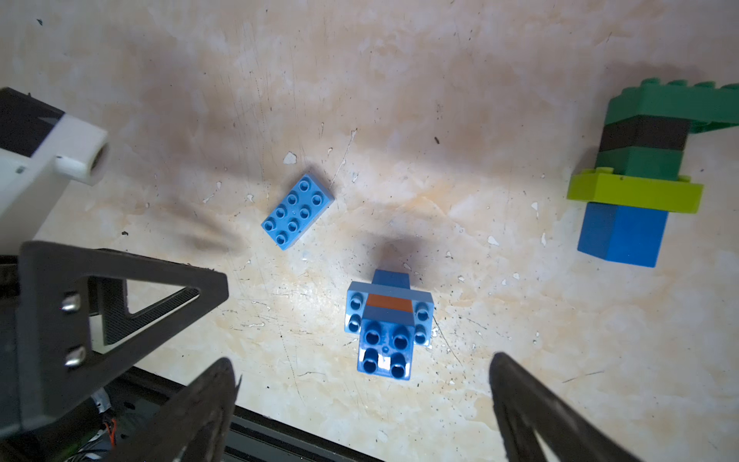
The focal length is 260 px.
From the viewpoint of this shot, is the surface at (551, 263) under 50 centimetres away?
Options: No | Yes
Yes

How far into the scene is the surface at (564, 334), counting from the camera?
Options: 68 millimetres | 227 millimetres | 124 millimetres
227 millimetres

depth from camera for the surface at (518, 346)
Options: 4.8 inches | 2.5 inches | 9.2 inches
9.2 inches

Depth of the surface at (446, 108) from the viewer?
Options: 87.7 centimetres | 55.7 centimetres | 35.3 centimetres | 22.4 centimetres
22.4 centimetres

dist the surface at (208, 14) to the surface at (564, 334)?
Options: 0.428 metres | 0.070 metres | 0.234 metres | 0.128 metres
0.428 metres

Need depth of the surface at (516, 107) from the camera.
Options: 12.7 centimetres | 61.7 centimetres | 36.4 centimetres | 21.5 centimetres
21.5 centimetres

